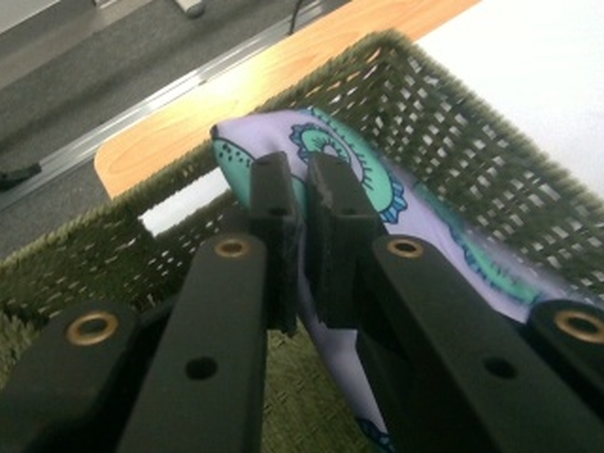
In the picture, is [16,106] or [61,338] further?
[16,106]

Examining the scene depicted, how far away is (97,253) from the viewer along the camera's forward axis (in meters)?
0.213

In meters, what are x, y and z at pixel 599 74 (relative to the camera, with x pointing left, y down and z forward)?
(-0.241, -0.124, 0.354)

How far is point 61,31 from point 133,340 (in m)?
1.693

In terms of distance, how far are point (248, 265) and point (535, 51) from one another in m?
0.393

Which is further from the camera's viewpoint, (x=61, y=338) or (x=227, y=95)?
(x=227, y=95)

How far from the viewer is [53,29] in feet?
4.484

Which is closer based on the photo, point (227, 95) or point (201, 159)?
point (201, 159)

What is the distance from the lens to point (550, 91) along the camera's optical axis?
1.147ft

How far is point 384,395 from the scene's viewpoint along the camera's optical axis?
0.261 feet

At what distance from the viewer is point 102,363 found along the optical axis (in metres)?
0.055

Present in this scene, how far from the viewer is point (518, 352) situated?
0.190 feet

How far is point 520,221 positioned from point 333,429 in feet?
0.519

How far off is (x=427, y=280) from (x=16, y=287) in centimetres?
20.8

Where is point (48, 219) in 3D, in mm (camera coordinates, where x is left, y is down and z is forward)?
(693, -18, 1059)

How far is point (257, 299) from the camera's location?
0.066 meters

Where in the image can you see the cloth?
(369,174)

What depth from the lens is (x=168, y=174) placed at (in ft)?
0.668
